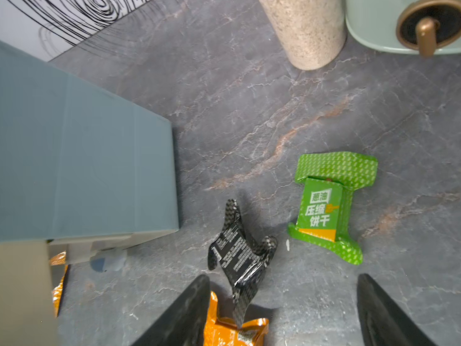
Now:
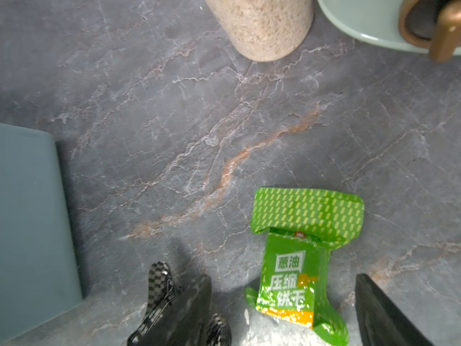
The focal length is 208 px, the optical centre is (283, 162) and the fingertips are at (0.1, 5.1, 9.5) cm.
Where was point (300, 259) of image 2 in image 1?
[328, 194]
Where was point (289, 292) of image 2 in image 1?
[319, 217]
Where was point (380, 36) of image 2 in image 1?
[389, 45]
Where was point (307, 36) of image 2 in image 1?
[340, 51]
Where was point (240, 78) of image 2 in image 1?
[292, 82]
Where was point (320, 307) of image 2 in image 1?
[341, 234]
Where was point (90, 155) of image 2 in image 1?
[191, 136]
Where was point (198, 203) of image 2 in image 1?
[258, 165]
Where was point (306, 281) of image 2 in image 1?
[331, 209]
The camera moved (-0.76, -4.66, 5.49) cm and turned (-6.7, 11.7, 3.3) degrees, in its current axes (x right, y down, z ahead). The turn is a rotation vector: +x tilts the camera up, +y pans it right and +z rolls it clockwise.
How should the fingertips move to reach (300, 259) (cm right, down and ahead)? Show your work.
In image 1: (328, 194)
Lens distortion: small
Corrected for the turn = (328, 194) rotated by (6.7, -11.7, -3.3) degrees = (286, 168)
Shift in y = 168 − 259 = -91 px
Pixels from centre = 168 − 162 = 6 px
Depth = (focal length × move down − pixels from centre × move ahead) / shift = (208 × (-4.66) − 6 × 5.49) / (-91) = (-969.28 − 32.94) / (-91) = -1002.22 / (-91) = 11.0 cm
Right of the camera ≈ 0.9 cm
Down from the camera ≈ 4.8 cm
Offset = (right, down, depth) − fingertips = (0.9, 4.8, 11.0) − (0.1, 5.1, 9.5) = (0.8, -0.3, 1.5) cm
Between the fingers? maybe
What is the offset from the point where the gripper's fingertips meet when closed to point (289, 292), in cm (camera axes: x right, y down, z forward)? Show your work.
In image 1: (319, 217)
Lens distortion: small
Corrected for the turn = (319, 217) rotated by (6.7, -11.7, -3.3) degrees = (278, 190)
Shift in y = 190 − 292 = -102 px
Pixels from centre = 190 − 162 = 28 px
Depth = (focal length × move down − pixels from centre × move ahead) / shift = (208 × (-4.66) − 28 × 5.49) / (-102) = (-969.28 − 153.72) / (-102) = -1123 / (-102) = 11.0 cm
Right of the camera ≈ 0.3 cm
Down from the camera ≈ 6.4 cm
Offset = (right, down, depth) − fingertips = (0.3, 6.4, 11.0) − (0.1, 5.1, 9.5) = (0.2, 1.3, 1.5) cm
Between the fingers? no
